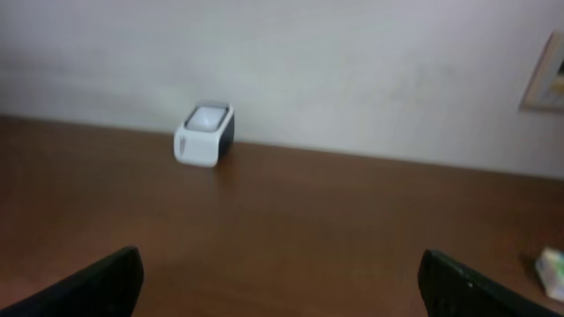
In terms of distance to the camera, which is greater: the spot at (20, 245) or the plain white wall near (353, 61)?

plain white wall near (353, 61)

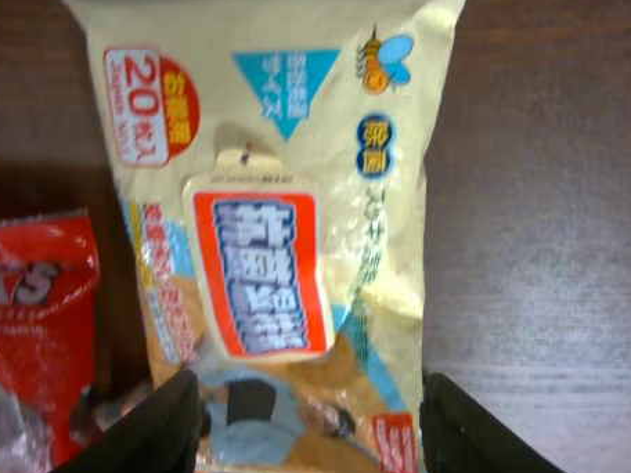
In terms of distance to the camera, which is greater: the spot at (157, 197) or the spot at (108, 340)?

spot at (108, 340)

